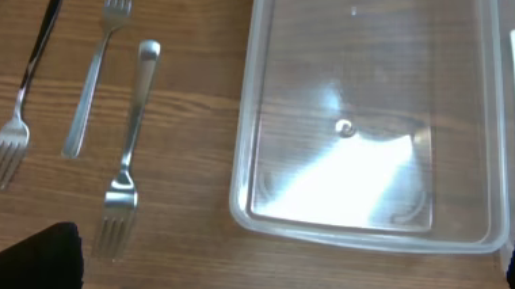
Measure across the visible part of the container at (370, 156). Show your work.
Physical span ≈ 18.9 cm
Edge pixels: (249, 37), (498, 64)
Span in the image = √((498 - 249)² + (64 - 37)²) = 250 px
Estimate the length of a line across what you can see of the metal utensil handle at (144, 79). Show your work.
Physical span ≈ 10.0 cm
Edge pixels: (133, 150), (151, 41)
Span in the image = √((151 - 133)² + (150 - 41)²) = 110 px
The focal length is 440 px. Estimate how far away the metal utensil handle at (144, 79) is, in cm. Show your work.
Distance = focal length · physical span / span in the image = 440 · 10.0 / 110 = 40.0 cm
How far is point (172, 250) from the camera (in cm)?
34.8
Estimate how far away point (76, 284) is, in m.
0.095
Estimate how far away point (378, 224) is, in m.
0.374
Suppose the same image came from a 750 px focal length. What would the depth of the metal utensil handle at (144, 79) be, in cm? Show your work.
Distance = focal length · physical span / span in the image = 750 · 10.0 / 110 = 68.2 cm
